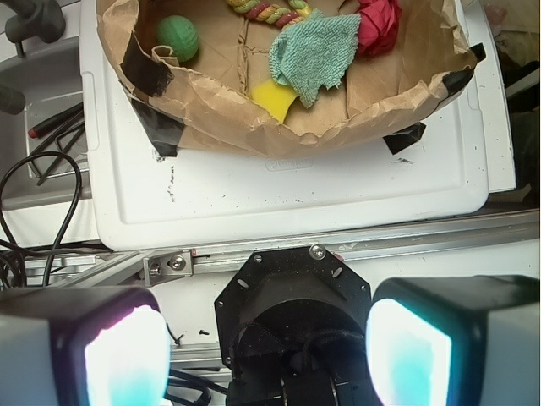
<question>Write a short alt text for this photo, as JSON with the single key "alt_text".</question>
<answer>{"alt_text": "A brown paper bag holding a green ball, a teal cloth and other colourful items, on a white plastic surface in front of a robot gripper."}</answer>
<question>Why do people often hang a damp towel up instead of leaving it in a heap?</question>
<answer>Air can reach more of it, so it dries faster and is less likely to smell musty.</answer>
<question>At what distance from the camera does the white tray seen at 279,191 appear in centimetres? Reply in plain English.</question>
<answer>The depth is 27.3 cm.</answer>
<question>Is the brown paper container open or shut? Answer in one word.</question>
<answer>Open</answer>
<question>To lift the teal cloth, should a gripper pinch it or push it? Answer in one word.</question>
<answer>Pinch</answer>
